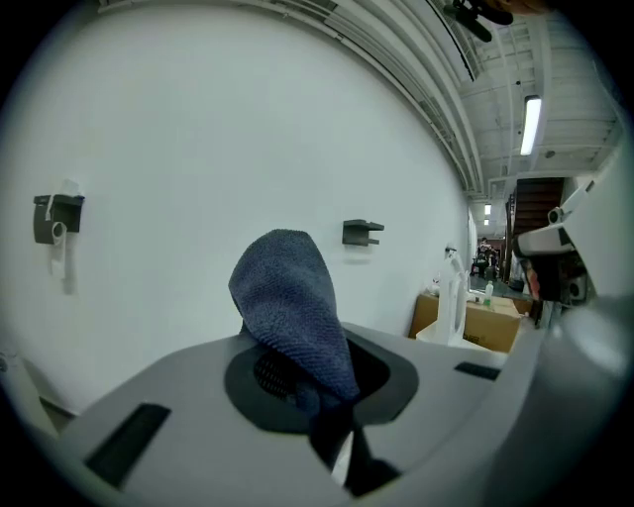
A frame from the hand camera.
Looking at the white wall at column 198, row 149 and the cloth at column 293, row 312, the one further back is the white wall.
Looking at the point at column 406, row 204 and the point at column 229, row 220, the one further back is the point at column 406, row 204.
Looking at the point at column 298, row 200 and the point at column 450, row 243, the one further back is the point at column 450, row 243.
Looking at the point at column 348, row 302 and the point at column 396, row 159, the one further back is the point at column 396, row 159.
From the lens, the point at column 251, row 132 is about 15.9 inches away.
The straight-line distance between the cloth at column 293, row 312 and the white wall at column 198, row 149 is 21.4 inches.
